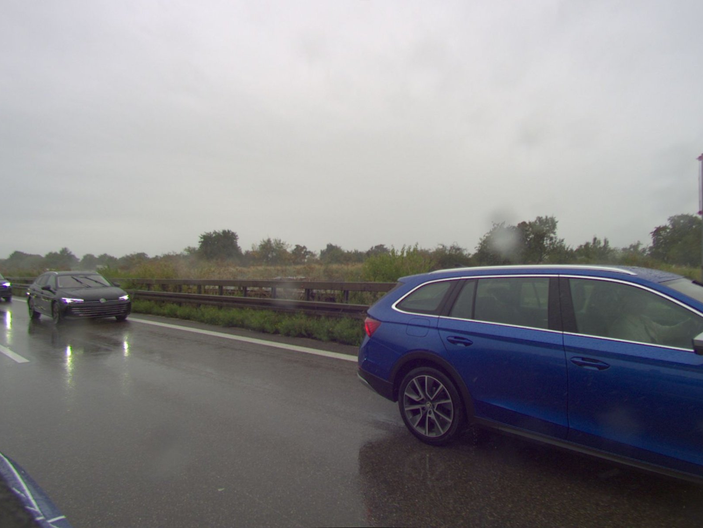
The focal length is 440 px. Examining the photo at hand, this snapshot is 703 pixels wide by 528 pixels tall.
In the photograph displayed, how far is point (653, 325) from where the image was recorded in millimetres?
2595

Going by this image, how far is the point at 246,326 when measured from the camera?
36.7 feet

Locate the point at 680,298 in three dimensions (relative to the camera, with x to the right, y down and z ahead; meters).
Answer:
(2.24, 0.23, 2.90)

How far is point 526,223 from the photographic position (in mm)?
70308

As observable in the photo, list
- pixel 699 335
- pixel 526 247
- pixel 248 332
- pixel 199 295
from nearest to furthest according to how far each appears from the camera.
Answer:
1. pixel 699 335
2. pixel 248 332
3. pixel 199 295
4. pixel 526 247

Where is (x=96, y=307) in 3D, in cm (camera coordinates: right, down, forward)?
(-734, 121, 1294)

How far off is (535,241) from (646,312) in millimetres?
70060

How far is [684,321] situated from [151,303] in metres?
15.9

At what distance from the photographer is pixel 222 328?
11.9 metres

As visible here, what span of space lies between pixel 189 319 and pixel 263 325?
4.21 m

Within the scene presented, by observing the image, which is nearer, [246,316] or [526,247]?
[246,316]

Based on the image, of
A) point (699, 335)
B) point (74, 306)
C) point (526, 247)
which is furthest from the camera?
point (526, 247)

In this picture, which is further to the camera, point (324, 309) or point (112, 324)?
point (112, 324)

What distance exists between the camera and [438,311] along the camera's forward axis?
4234 mm

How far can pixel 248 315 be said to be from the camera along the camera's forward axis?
11.2 metres

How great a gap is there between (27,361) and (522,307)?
320 inches

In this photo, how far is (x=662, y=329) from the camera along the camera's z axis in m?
2.51

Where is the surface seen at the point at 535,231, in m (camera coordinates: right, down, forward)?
(28.42, -4.86, 66.59)

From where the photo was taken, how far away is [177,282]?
590 inches

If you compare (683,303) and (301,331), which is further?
(301,331)

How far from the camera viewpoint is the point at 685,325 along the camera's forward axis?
259cm

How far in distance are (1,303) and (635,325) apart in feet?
97.1

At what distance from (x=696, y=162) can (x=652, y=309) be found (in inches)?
195
